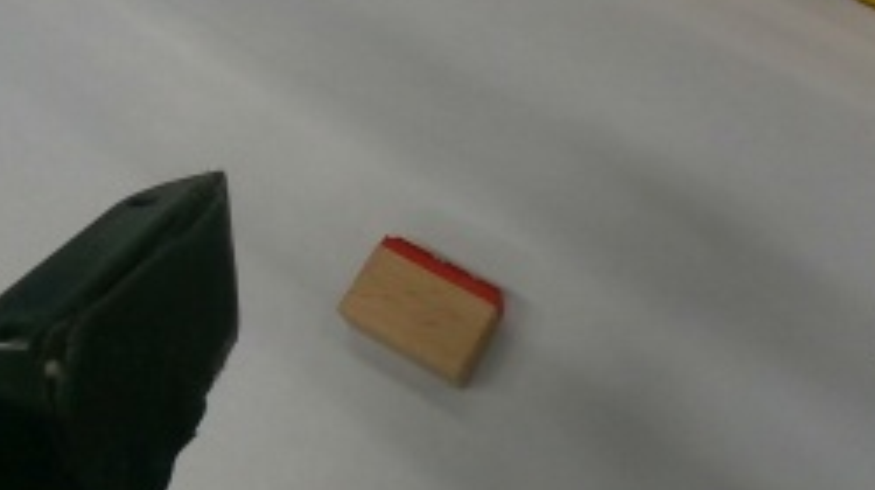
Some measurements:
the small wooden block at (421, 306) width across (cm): 2.4
